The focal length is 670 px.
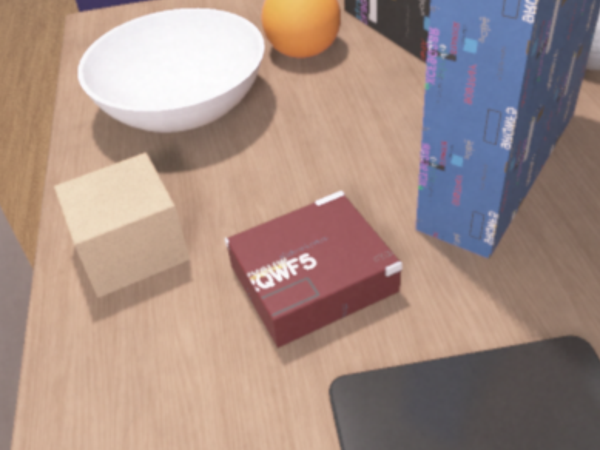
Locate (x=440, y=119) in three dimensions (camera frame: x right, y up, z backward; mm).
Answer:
(84, 63, -400)

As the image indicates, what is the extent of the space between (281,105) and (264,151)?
0.211 ft

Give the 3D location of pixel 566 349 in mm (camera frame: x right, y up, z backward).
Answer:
(153, -71, -397)

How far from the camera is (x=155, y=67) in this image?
627 mm

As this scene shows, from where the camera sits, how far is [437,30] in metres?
0.360

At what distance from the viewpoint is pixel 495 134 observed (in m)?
0.385

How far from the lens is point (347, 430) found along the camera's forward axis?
371mm

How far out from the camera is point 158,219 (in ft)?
1.428

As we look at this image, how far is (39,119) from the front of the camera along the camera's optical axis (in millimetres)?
1939

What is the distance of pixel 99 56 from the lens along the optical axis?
59.1 cm

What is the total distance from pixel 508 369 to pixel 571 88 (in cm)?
22.8

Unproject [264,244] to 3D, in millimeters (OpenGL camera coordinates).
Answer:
(-23, -12, -438)

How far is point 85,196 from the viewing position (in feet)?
1.461

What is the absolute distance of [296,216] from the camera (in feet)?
1.489

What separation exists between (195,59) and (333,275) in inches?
12.24
